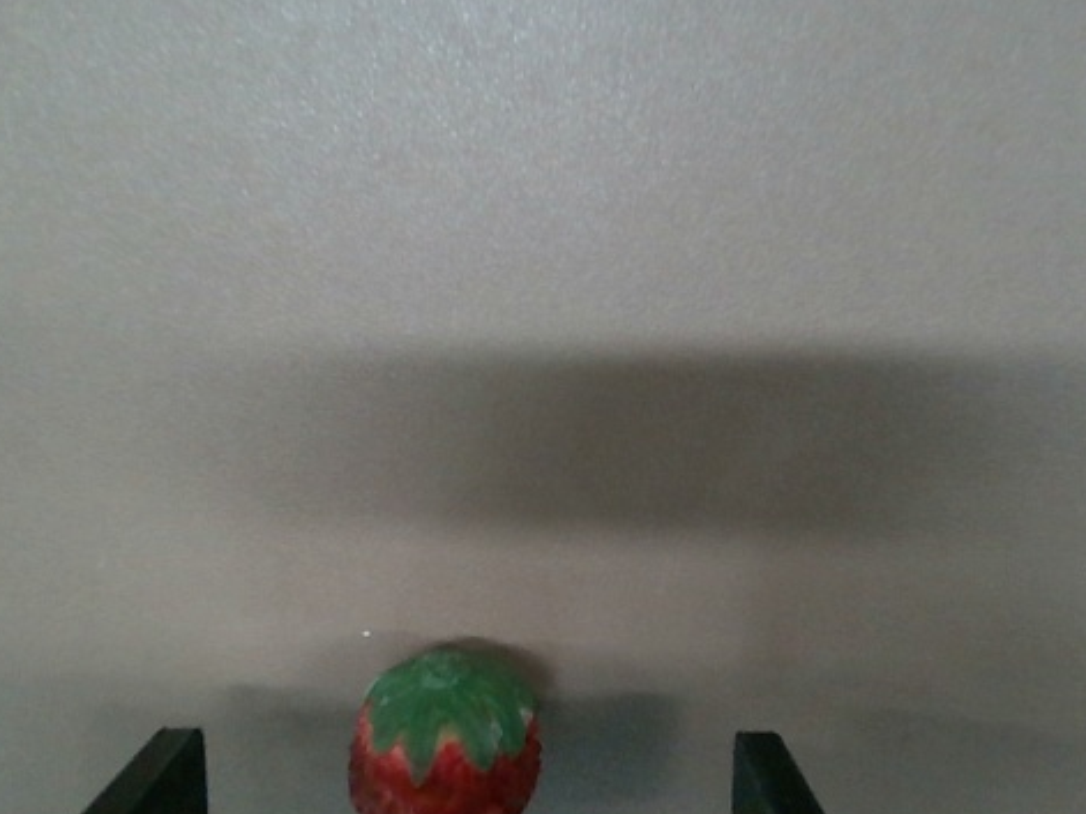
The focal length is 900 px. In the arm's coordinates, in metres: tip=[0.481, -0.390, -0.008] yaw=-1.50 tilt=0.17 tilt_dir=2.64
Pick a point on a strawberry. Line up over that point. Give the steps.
Strawberry: pixel (446, 745)
Where the gripper would land: (472, 749)
Error right in the image ~ -0.001 m
Error up in the image ~ 0.014 m
Image right, in the arm's axes = (cos(yaw), sin(yaw)) = (cos(-1.50), sin(-1.50)) = (0.071, -0.997)
Image up, in the arm's axes = (-sin(yaw), cos(yaw)) = (0.997, 0.071)
Move = error right * image right + error up * image up = -0.001 * (0.071, -0.997) + 0.014 * (0.997, 0.071) = (0.014, 0.002) m
New position = tip + move = (0.481, -0.390) + (0.014, 0.002) = (0.495, -0.388) m
Length of the move = sqrt(0.014**2 + 0.002**2) = 0.014 m
Lined up before the move (within 0.02 m)? 0.014 < 0.02, so yes
